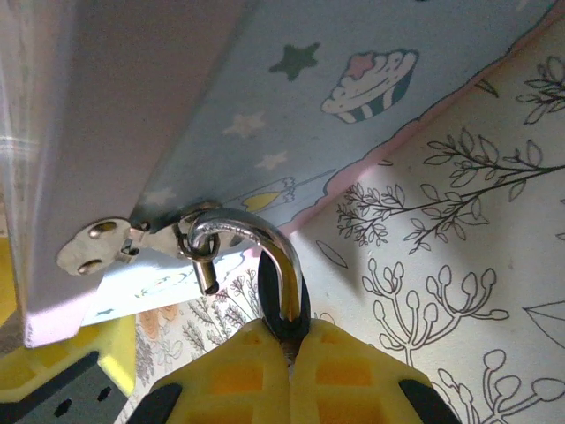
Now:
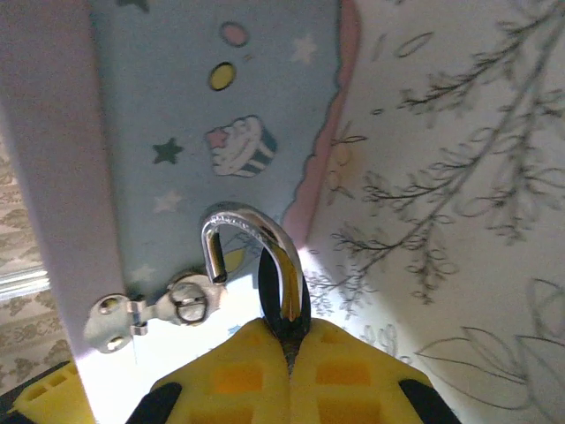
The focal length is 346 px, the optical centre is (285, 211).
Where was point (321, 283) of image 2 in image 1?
[380, 204]
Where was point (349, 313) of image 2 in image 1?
[417, 246]
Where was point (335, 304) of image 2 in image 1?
[396, 233]
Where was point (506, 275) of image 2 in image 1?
out of view
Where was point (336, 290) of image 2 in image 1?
[406, 215]
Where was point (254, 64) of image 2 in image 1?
out of view
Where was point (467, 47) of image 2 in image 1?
out of view
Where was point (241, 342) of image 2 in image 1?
on the gripper
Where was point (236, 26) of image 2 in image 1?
out of view
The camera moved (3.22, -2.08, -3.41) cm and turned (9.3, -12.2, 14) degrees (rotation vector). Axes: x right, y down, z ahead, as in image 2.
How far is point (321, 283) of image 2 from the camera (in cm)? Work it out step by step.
Match in image 1: (380, 204)
Lens distortion: small
With the camera's turn undone = (380, 204) rotated by (-9.3, 12.2, -14) degrees = (468, 227)
Shift in x = 468 - 321 = 147 px
Pixels from centre = 468 - 285 = 183 px
Depth = (focal length × move right - pixels from centre × move ahead) / shift = (346 × 3.22 - 183 × (-3.41)) / 147 = (1114.12 - (-624.03)) / 147 = 1738.15 / 147 = 11.8 cm
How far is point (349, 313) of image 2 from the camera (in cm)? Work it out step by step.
Match in image 1: (417, 246)
Lens distortion: small
With the camera's turn undone = (417, 246) rotated by (-9.3, 12.2, -14) degrees = (527, 263)
Shift in x = 527 - 349 = 178 px
Pixels from centre = 527 - 285 = 242 px
Depth = (focal length × move right - pixels from centre × move ahead) / shift = (346 × 3.22 - 242 × (-3.41)) / 178 = (1114.12 - (-825.22)) / 178 = 1939.34 / 178 = 10.9 cm
